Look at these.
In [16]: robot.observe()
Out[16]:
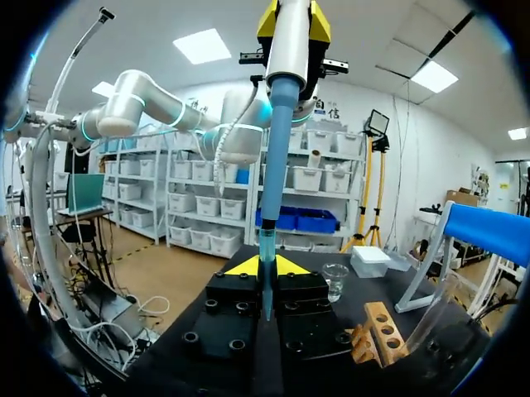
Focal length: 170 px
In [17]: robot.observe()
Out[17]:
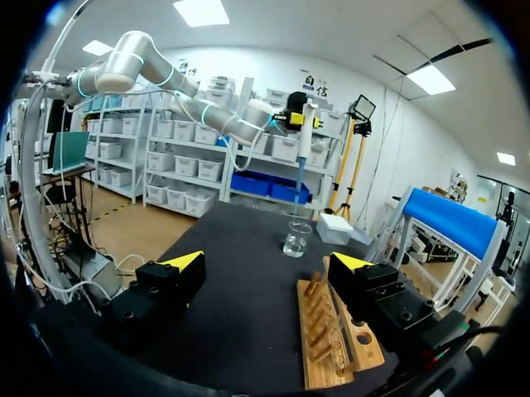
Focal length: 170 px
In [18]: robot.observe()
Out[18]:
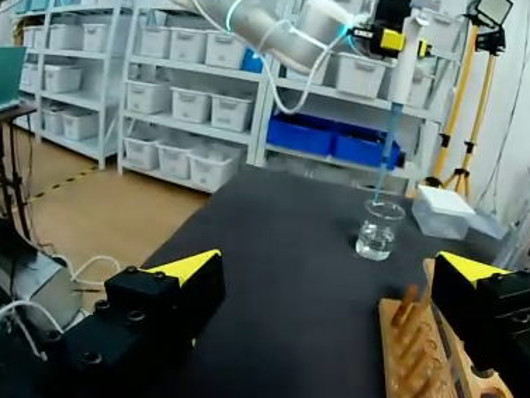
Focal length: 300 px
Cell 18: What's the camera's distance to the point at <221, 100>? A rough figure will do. 1.9 m
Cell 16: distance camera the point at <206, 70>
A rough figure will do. 2.0 m
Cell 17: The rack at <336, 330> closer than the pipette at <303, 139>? yes
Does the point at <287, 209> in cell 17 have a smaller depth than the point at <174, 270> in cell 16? no
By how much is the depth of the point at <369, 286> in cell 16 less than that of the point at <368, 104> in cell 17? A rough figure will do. 1.0 m
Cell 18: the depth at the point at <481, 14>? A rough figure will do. 1.1 m
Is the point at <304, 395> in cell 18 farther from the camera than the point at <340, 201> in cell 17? no
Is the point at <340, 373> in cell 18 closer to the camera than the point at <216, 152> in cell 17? yes
